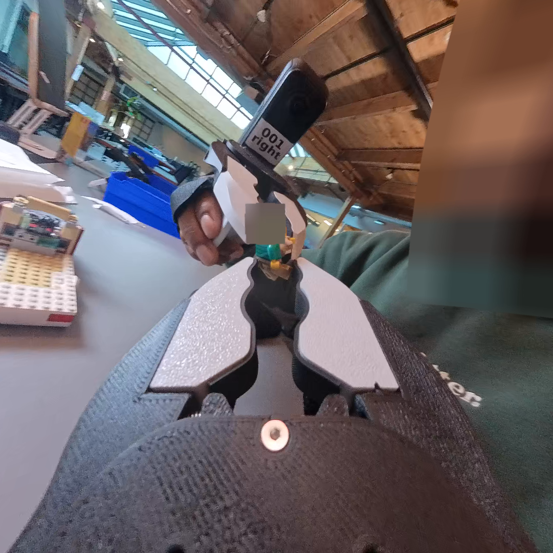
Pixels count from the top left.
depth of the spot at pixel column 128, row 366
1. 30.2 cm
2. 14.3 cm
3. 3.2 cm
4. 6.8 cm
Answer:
4. 6.8 cm
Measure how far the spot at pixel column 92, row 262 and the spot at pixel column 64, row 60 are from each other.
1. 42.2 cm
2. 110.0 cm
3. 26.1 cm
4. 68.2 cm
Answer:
2. 110.0 cm
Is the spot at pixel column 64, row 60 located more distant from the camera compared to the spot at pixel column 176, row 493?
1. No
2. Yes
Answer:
2. Yes
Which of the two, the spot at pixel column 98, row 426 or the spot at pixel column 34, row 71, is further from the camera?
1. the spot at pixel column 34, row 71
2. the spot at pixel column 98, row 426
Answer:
1. the spot at pixel column 34, row 71
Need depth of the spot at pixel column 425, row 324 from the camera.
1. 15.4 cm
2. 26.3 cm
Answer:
2. 26.3 cm
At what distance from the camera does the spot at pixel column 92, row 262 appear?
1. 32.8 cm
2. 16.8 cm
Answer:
1. 32.8 cm
